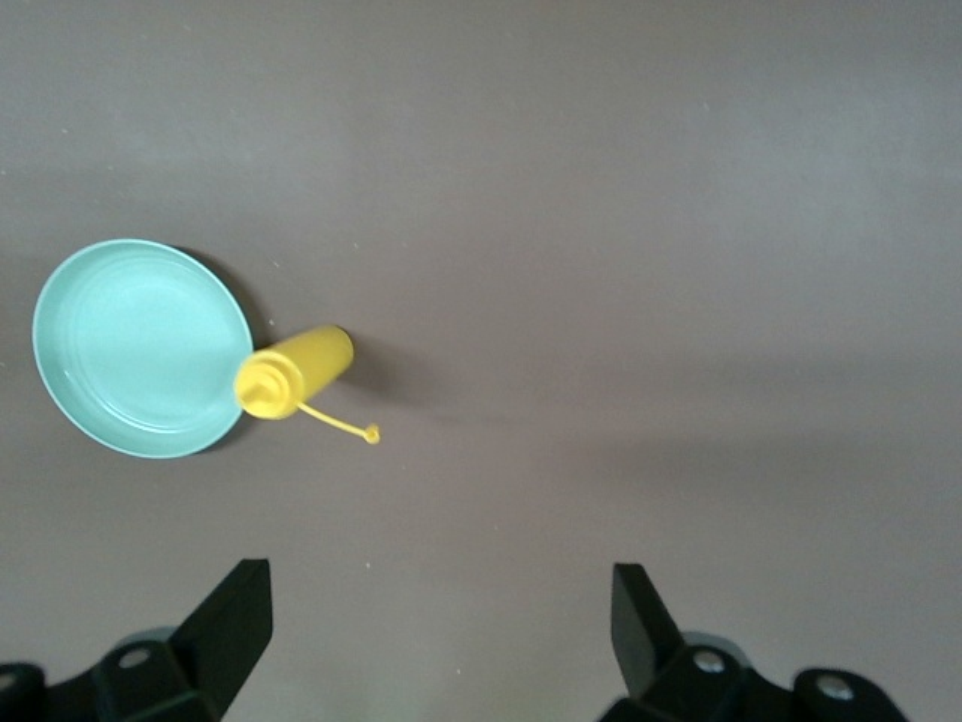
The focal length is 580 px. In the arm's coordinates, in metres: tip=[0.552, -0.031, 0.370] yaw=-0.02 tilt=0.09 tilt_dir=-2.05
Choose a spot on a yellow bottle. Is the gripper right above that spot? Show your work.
Yellow bottle: at (281, 375)
Going straight down, the gripper lands at: (483, 351)
Offset right in the image ≈ -0.127 m
Offset up in the image ≈ 0.012 m (measured parallel to the ground, though from here the point appears below the landing spot)
Image right, in the arm's axes = (cos(yaw), sin(yaw)) = (cos(-0.02), sin(-0.02)) = (1.000, -0.020)
Image up, in the arm's axes = (-sin(yaw), cos(yaw)) = (0.020, 1.000)
Move = offset right * image right + offset up * image up = -0.127 * (1.000, -0.020) + 0.012 * (0.020, 1.000) = (-0.127, 0.015) m
Target = tip + move = (0.552, -0.031) + (-0.127, 0.015) = (0.425, -0.016) m
Distance to move = sqrt((-0.127)^2 + 0.015^2) = 0.128 m
Lined up (within 0.02 m)? 0.128 >= 0.02, so no
